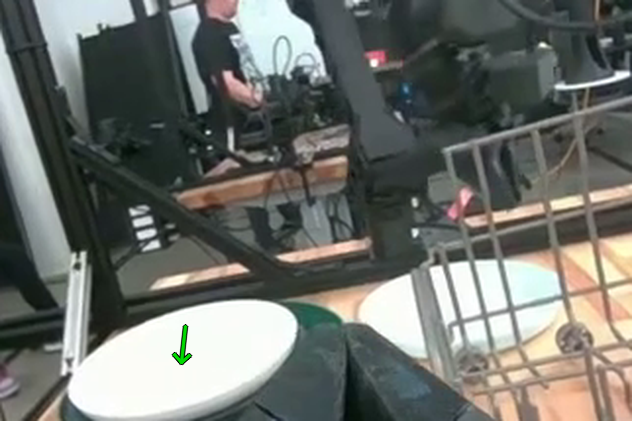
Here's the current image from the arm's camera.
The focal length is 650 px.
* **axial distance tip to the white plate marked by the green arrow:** 35.8cm
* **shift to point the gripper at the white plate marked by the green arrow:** left: 10.7cm; down: 21.8cm
